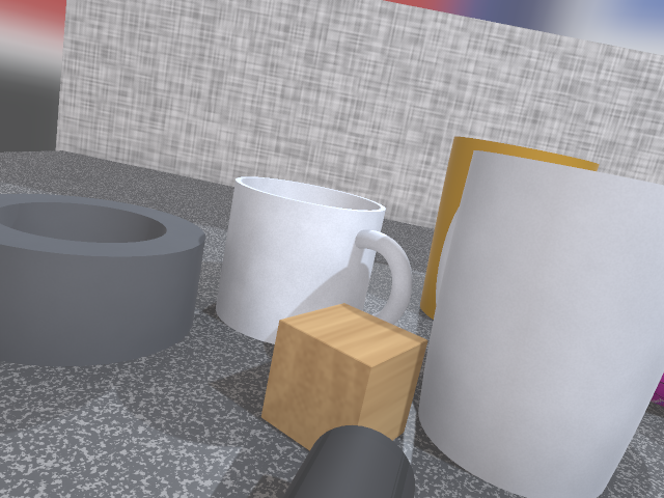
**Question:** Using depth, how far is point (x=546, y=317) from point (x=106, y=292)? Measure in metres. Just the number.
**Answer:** 0.167

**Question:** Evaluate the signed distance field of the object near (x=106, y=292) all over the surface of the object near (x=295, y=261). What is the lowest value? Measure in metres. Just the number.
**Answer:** 0.014

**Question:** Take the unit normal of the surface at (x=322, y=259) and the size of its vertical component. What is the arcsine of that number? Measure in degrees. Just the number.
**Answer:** 0

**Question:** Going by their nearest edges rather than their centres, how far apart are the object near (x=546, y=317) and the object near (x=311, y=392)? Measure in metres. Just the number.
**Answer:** 0.007

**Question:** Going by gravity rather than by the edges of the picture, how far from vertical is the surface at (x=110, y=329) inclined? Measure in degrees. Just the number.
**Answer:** 0

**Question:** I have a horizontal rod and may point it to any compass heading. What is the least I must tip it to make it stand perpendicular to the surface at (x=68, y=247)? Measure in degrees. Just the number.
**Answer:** 90

